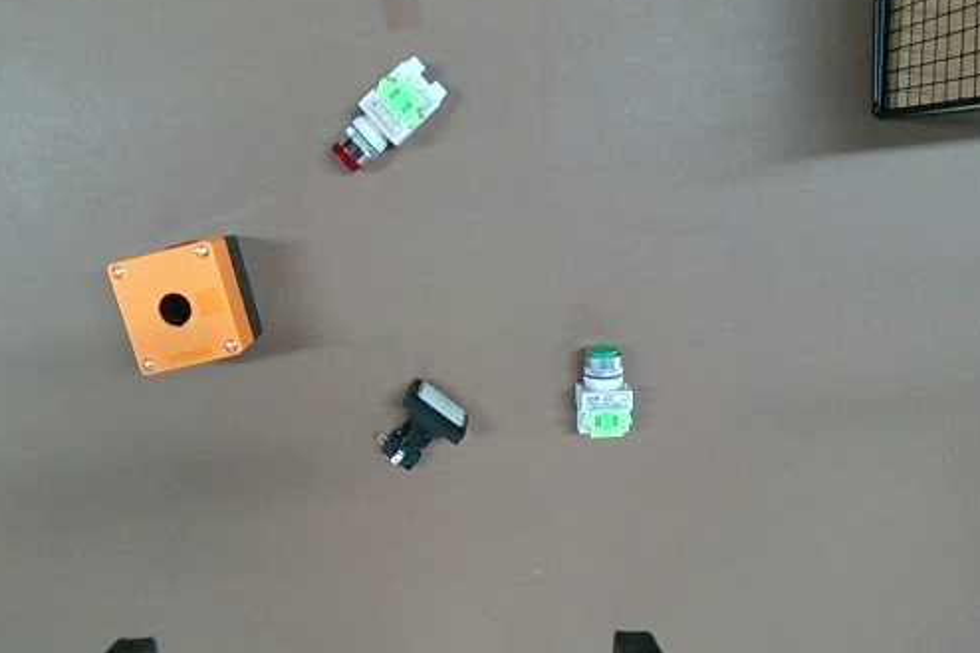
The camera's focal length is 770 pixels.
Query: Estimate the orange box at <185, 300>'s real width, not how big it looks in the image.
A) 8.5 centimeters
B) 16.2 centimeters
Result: A) 8.5 centimeters
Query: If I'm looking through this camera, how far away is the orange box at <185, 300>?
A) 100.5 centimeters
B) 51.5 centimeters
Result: B) 51.5 centimeters
